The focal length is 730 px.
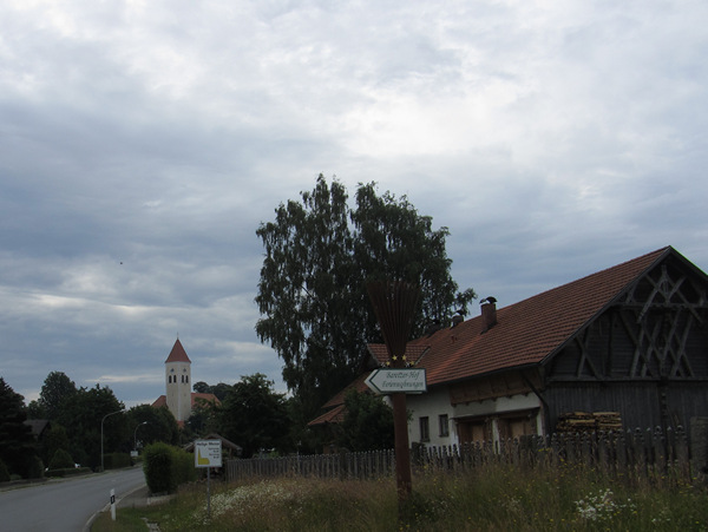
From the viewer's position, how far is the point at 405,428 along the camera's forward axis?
34.3ft

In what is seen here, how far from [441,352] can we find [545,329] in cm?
867

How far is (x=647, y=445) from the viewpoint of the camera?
35.4 feet

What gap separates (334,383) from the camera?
129ft

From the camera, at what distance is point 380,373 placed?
1014 centimetres

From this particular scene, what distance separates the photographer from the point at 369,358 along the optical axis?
36.4 meters

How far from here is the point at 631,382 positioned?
20766 mm

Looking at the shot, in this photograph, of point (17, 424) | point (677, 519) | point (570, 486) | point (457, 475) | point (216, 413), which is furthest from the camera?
point (17, 424)

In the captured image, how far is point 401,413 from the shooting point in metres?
10.5

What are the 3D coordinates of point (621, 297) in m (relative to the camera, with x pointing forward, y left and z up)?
(20.67, -7.57, -0.90)

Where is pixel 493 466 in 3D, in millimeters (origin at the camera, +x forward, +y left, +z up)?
(10602, -2030, -2912)

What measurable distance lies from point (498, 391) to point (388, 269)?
20.2 meters

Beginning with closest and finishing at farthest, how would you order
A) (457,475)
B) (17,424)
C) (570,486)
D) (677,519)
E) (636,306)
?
1. (677,519)
2. (570,486)
3. (457,475)
4. (636,306)
5. (17,424)

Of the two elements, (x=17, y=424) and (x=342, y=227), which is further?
(x=17, y=424)

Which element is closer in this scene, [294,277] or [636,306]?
[636,306]

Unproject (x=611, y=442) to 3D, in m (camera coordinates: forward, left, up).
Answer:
(10.90, -3.85, -2.64)

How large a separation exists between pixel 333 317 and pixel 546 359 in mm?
21721

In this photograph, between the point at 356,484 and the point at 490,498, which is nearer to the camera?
the point at 490,498

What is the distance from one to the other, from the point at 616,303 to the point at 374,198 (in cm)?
2397

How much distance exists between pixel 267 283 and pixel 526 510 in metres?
33.1

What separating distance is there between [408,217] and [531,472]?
3360 centimetres

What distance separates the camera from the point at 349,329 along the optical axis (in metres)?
40.4

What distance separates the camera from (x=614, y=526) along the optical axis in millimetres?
7402
